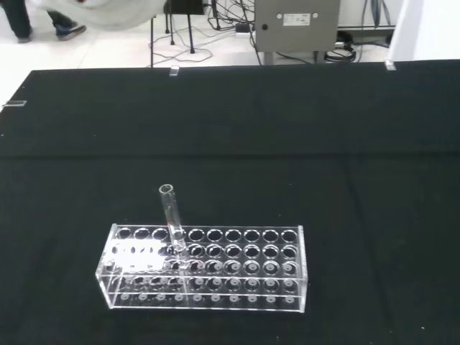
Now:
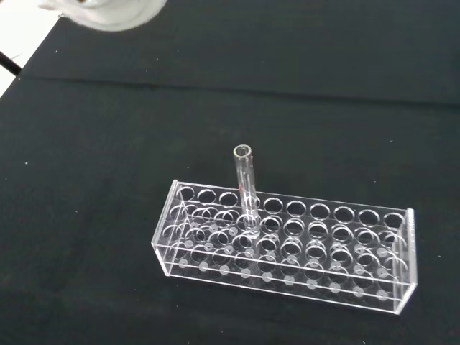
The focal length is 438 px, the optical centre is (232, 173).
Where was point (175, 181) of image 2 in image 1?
[113, 225]
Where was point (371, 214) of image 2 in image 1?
[272, 233]
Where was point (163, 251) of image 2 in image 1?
[107, 282]
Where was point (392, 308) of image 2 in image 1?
[297, 308]
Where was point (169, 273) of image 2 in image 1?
[113, 305]
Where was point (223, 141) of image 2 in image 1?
[154, 196]
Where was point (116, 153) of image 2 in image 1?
[59, 214]
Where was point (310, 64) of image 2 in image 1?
[224, 131]
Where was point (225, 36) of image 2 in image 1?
[152, 114]
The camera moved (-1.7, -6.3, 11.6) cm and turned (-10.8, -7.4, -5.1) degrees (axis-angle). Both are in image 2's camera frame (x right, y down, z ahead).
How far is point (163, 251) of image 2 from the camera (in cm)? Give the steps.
Same point in image 1: (107, 282)
Lens distortion: small
Corrected for the turn = (107, 282) rotated by (10.8, 7.4, 5.1) degrees = (164, 187)
Disparity in y = 187 − 251 = -64 px
Pixels from centre = 187 − 173 = 14 px
Depth = (focal length × move down − pixels from centre × move ahead) ÷ disparity = (438 × (-6.3) − 14 × 11.6) ÷ (-64) = (-2759.4 − 162.4) ÷ (-64) = -2921.8 ÷ (-64) = 45.7 cm
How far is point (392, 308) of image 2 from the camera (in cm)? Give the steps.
Same point in image 1: (297, 308)
Lens distortion: small
Corrected for the turn = (297, 308) rotated by (10.8, 7.4, 5.1) degrees = (344, 231)
Disparity in y = 231 − 308 = -77 px
Pixels from centre = 231 − 173 = 58 px
Depth = (focal length × move down − pixels from centre × move ahead) ÷ disparity = (438 × (-6.3) − 58 × 11.6) ÷ (-77) = (-2759.4 − 672.8) ÷ (-77) = -3432.2 ÷ (-77) = 44.6 cm
